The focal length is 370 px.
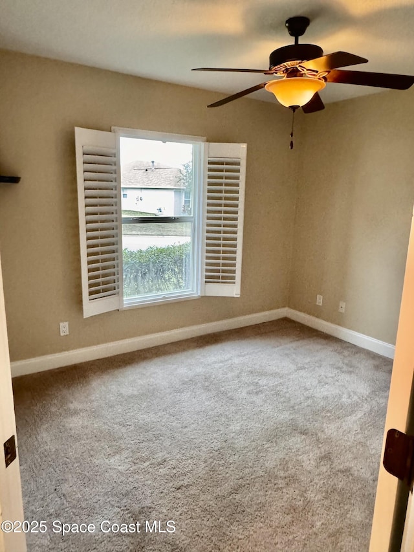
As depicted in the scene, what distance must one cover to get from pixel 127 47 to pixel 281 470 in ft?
9.45

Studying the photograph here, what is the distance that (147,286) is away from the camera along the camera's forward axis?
371cm

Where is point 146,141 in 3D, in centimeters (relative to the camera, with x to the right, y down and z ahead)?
(-57, -126, 342)

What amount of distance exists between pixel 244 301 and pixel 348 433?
2.08 meters

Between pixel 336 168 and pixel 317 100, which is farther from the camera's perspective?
pixel 336 168

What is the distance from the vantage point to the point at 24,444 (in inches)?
89.0

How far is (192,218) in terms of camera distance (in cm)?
380

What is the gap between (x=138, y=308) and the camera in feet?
11.8

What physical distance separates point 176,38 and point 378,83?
1283mm

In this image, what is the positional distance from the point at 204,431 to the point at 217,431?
0.09 m

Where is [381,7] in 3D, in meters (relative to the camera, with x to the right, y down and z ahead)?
(0.90, -1.38, 1.88)

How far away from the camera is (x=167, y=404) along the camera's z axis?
2.72 metres

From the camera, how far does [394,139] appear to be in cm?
334

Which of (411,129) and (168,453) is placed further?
(411,129)

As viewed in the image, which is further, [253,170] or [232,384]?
[253,170]

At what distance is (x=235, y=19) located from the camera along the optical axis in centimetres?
206

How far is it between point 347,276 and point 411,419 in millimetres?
3412

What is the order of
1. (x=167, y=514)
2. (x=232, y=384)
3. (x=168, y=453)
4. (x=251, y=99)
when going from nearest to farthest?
(x=167, y=514), (x=168, y=453), (x=232, y=384), (x=251, y=99)

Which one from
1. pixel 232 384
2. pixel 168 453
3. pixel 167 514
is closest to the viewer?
pixel 167 514

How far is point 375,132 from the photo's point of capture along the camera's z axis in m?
3.48

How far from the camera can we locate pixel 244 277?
4227 mm

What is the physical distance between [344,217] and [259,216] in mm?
911

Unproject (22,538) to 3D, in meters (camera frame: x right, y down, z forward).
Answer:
(-0.44, 0.63, 0.88)
